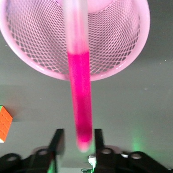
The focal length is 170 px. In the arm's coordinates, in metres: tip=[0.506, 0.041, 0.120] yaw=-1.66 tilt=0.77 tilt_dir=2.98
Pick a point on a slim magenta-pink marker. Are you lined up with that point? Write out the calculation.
Slim magenta-pink marker: at (80, 89)
Going straight down, the gripper lands at: (87, 56)
Error right in the image ≈ 0.005 m, ignoring height (the point only appears left of the landing spot because of the viewpoint)
Error up in the image ≈ 0.076 m, ignoring height (the point only appears below the landing spot because of the viewpoint)
Image right, in the arm's axes = (cos(yaw), sin(yaw)) = (cos(-1.66), sin(-1.66)) = (-0.089, -0.996)
Image up, in the arm's axes = (-sin(yaw), cos(yaw)) = (0.996, -0.089)
Move = error right × image right + error up × image up = 0.005 × (-0.089, -0.996) + 0.076 × (0.996, -0.089) = (0.075, -0.012) m
Goal = tip + move = (0.506, 0.041) + (0.075, -0.012) = (0.581, 0.029) m
Distance to move = √(0.075² + (-0.012)²) = 0.076 m
Lined up (within 0.02 m)? 0.076 ≥ 0.02, so no
